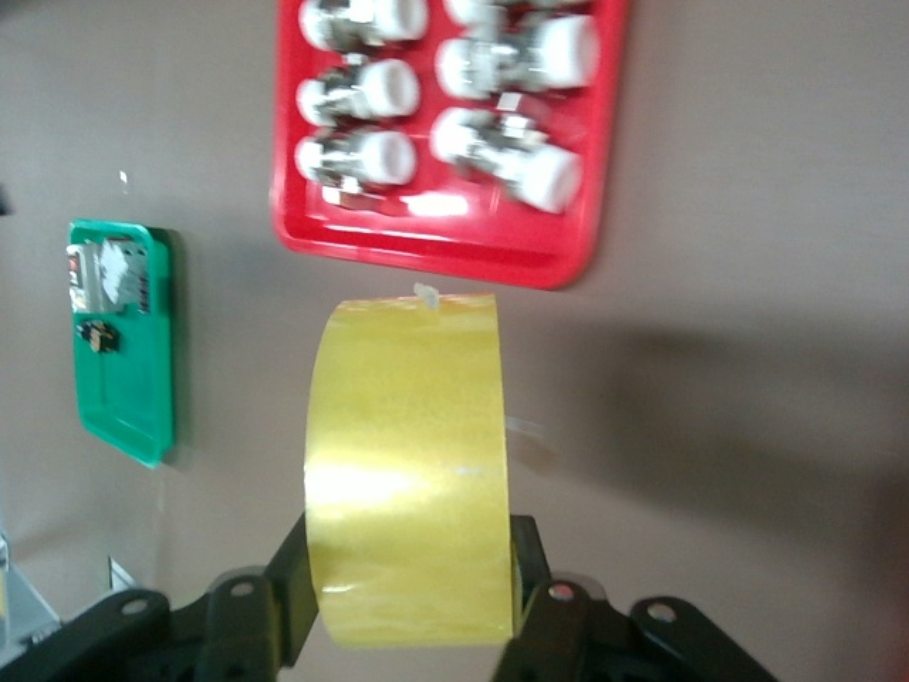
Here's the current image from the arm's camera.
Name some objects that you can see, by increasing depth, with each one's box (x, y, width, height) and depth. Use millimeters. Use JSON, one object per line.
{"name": "metal valve with white caps", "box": [436, 13, 163, 86], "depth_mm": 338}
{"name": "metal valve with white caps", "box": [429, 105, 152, 108], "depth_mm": 364}
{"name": "metal valve with white caps", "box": [295, 60, 125, 66], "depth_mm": 420}
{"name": "metal valve with white caps", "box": [294, 126, 122, 69], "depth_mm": 441}
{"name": "red plastic tray", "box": [271, 0, 357, 288], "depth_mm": 452}
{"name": "metal electronic component", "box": [67, 239, 82, 75], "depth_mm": 745}
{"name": "small black component", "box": [75, 320, 44, 32], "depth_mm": 804}
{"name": "green plastic tray", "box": [70, 220, 103, 247], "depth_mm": 841}

